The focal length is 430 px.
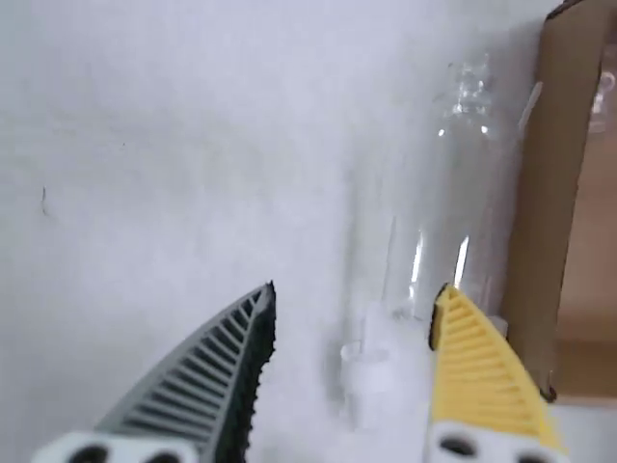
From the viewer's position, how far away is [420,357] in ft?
0.680

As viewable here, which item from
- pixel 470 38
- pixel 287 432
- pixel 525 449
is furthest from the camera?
pixel 287 432

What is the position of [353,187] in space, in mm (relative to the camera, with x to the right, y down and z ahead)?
(20, -20, 194)

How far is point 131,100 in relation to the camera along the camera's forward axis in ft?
0.623

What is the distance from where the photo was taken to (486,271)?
19.9cm

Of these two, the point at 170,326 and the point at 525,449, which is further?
the point at 170,326

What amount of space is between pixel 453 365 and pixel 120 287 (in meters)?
0.157

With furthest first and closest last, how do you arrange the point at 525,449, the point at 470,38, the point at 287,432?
the point at 287,432, the point at 470,38, the point at 525,449

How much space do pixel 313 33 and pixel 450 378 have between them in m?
0.147

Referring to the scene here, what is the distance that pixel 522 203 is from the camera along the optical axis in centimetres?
18.5

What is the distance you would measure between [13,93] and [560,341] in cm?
26.9

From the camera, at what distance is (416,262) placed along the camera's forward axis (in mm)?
199

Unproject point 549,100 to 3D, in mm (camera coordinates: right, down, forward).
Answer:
(92, -50, 166)

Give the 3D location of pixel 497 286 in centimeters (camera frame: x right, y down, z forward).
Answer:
(8.7, 2.5, 20.0)

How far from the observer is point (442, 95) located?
18.7 centimetres

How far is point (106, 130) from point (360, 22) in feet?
0.390

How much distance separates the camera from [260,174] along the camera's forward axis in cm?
19.4

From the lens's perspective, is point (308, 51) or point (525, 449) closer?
point (525, 449)

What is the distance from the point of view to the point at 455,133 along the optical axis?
0.619 feet

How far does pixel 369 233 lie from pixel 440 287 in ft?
0.135

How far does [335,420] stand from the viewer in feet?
0.700

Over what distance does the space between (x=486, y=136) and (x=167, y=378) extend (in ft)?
0.527
